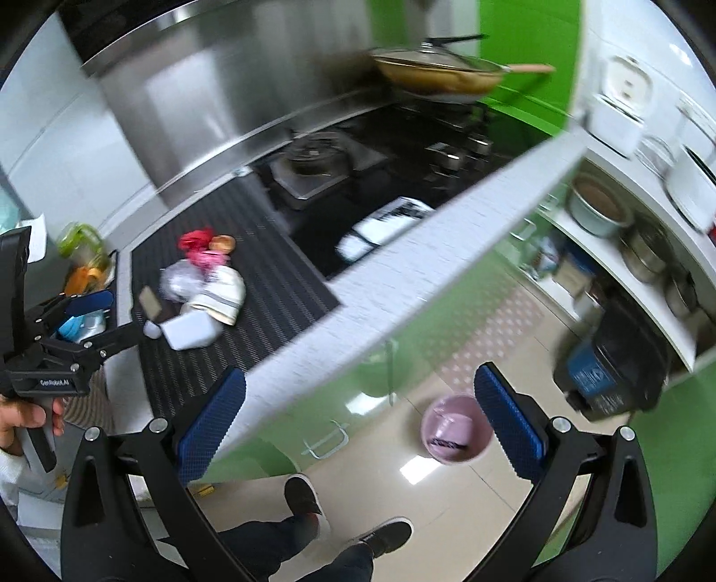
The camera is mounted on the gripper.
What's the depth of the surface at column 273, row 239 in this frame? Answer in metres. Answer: About 0.402 metres.
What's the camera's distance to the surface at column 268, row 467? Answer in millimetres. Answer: Close to 480 millimetres.
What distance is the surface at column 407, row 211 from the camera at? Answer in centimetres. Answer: It's about 39.4 centimetres away.
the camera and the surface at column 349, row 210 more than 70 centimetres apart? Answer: No
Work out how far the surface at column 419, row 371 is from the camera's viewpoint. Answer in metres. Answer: 0.762 metres or so.
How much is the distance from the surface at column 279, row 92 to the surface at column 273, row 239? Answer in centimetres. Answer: 40.6 centimetres or so.
